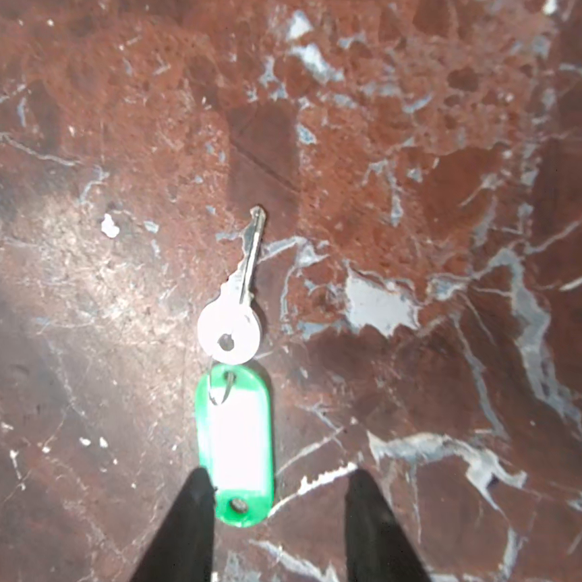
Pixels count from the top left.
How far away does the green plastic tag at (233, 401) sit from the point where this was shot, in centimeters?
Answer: around 13.1 centimeters
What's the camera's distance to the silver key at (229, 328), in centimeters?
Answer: around 12.9 centimeters
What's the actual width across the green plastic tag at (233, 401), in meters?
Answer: around 0.022 meters
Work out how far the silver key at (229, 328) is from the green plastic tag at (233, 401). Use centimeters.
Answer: around 2.0 centimeters
